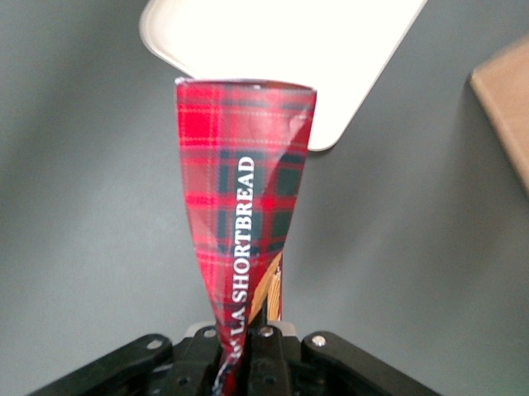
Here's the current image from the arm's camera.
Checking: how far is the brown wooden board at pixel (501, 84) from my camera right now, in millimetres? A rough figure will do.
Close to 375 mm.
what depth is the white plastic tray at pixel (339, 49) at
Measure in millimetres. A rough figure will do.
Somewhere near 393 mm.
